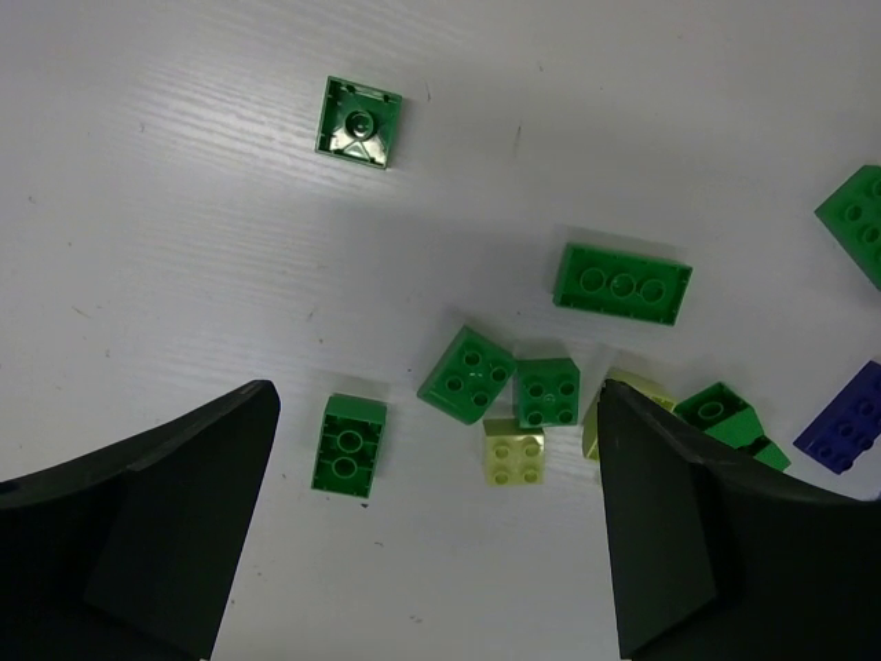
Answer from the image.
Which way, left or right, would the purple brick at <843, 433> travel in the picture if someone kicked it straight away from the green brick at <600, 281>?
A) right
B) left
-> A) right
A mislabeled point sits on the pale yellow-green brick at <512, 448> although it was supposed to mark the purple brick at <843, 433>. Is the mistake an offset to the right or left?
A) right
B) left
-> B) left
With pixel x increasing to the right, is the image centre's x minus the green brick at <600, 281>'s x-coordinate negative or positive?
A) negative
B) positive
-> A) negative
